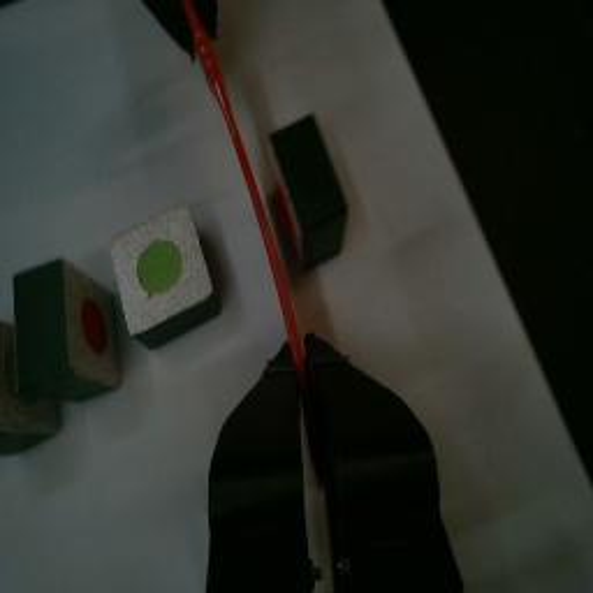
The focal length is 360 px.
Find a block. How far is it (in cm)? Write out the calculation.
Location: (167, 290)
Edge pixels: (120, 291), (204, 264)
Size in the image = √((204 - 120)² + (291 - 264)²) = 88 px
True size ≈ 3.5 cm
Distance from the camera = focal length × true size / size in the image = 360 × 3.5 / 88 = 14.3 cm
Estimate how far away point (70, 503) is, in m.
0.16
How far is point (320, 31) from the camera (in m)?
0.20
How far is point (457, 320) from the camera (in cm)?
16.4
